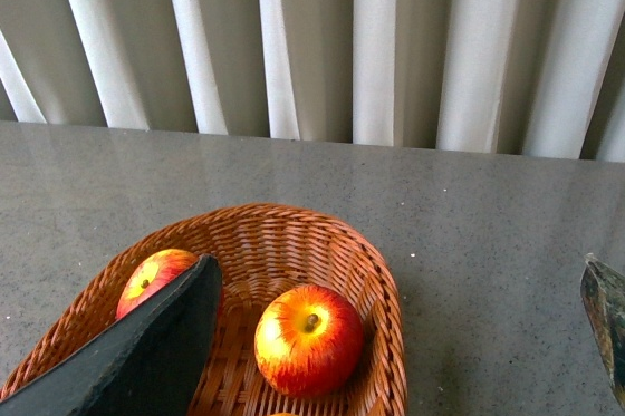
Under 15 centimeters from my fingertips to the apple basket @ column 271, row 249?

no

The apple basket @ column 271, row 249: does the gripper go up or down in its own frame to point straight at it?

down

